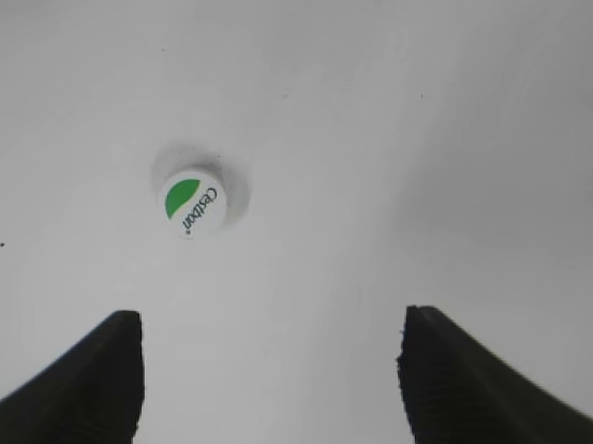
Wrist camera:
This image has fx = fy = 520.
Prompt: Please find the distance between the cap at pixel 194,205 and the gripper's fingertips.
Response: 4.7 inches

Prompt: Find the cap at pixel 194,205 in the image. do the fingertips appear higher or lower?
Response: lower

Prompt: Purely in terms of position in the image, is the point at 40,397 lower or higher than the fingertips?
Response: lower

